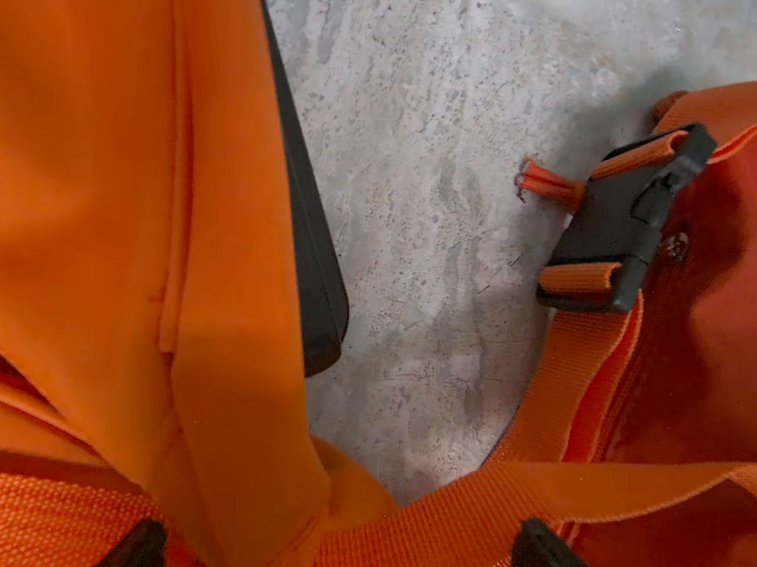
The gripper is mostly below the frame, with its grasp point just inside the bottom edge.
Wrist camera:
up or down in the picture so the gripper points at the bag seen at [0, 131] up
Could you work out how far sideways the hand needs to shift to line up with the bag? Use inches. Just the number. Count right as positive. -3.2
how far do the fingers have to go forward to get to the bag
Use inches. Just the number. 1.9
